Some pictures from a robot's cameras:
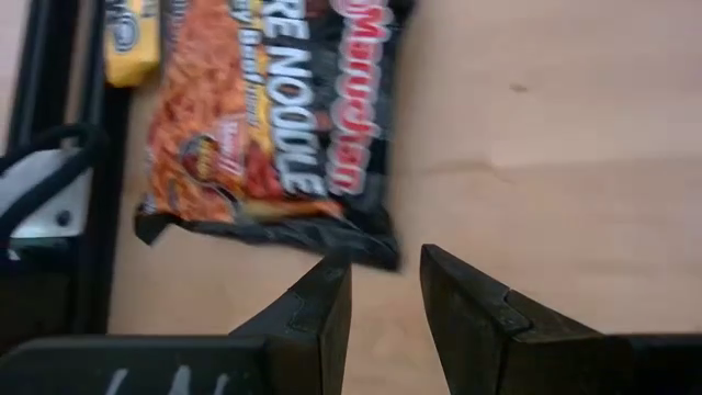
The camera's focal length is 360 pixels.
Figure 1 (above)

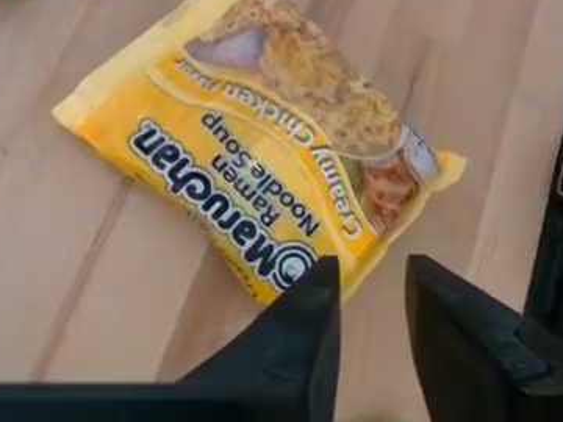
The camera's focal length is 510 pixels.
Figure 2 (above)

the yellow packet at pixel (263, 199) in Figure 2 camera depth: 21.7 cm
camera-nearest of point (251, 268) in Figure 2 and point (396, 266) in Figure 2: point (251, 268) in Figure 2
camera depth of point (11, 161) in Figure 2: 22.0 cm
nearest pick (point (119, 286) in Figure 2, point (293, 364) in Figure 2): point (293, 364) in Figure 2
